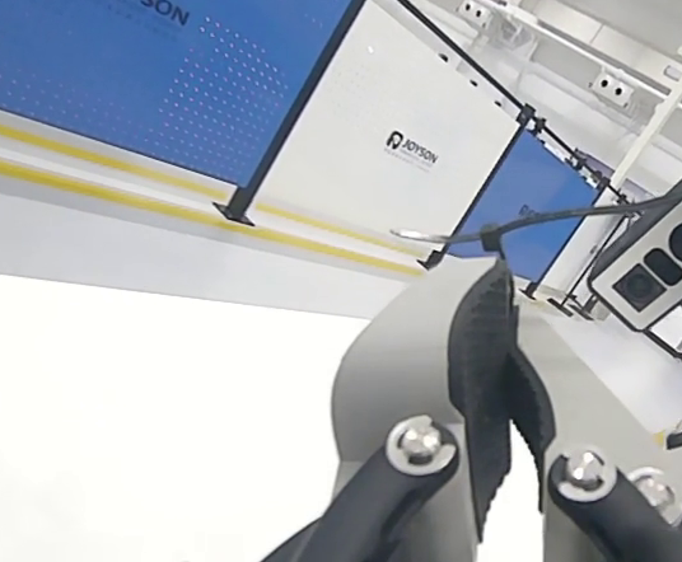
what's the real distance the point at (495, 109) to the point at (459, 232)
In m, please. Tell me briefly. Best guess: 0.79 meters.
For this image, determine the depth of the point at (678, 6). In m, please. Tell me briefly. 4.78 meters or so.
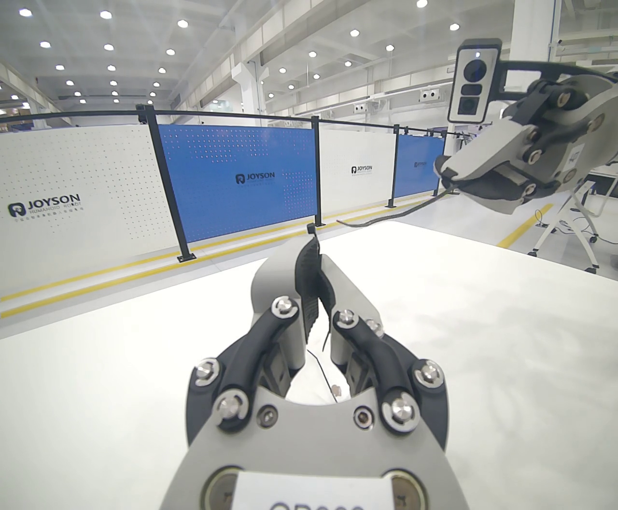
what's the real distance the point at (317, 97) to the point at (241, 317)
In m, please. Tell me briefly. Best guess: 6.43 meters.
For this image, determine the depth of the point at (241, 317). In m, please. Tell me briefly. 0.35 meters or so.
